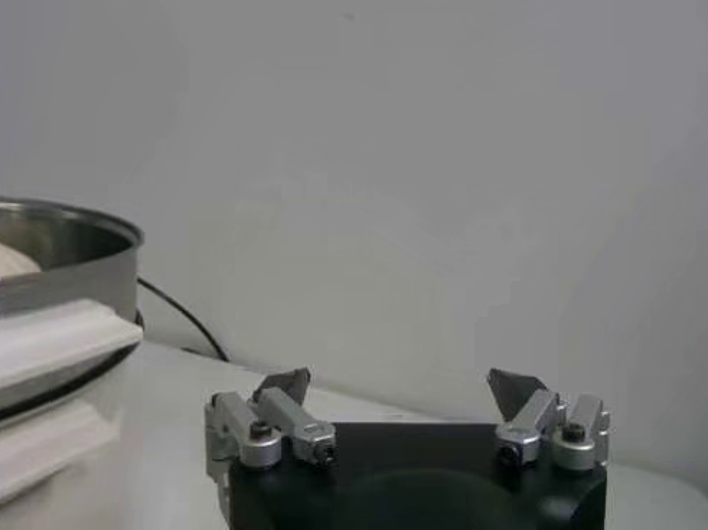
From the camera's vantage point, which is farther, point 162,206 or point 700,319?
point 162,206

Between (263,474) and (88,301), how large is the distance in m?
0.185

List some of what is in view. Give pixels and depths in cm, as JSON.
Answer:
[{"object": "steamer", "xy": [12, 290], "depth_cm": 23.3}]

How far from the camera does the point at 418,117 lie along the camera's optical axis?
54.8cm

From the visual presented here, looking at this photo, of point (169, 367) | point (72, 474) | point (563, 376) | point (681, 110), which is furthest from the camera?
point (169, 367)

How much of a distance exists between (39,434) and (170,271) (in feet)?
1.483

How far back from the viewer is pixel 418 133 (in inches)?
21.68

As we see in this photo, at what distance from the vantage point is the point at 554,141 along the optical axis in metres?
0.507

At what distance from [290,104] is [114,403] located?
1.322 feet

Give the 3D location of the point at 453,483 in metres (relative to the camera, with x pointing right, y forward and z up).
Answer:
(0.028, 0.133, -0.062)

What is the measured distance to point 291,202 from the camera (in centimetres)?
61.2

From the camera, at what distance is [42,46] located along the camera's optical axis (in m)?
0.692

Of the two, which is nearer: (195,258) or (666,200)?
(666,200)

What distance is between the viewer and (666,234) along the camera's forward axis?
1.603 feet

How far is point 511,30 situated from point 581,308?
1.031ft

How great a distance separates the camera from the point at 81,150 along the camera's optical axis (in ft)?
2.293

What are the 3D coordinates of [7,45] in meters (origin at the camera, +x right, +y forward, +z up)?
(-0.495, 0.710, 0.314)

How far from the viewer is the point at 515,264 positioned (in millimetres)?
541
